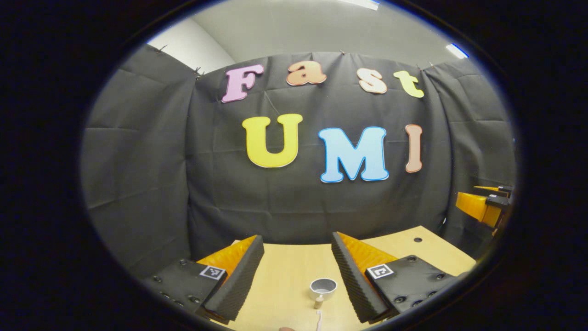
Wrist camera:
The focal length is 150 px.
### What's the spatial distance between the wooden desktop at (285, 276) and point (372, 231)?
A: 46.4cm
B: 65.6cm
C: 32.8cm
B

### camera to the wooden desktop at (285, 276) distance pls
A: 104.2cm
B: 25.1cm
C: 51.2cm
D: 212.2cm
C

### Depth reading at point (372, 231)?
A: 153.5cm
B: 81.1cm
B

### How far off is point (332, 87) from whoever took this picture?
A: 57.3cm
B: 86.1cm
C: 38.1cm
B

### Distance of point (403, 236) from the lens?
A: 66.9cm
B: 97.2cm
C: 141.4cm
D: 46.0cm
A

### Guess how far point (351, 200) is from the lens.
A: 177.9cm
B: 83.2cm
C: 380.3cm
B

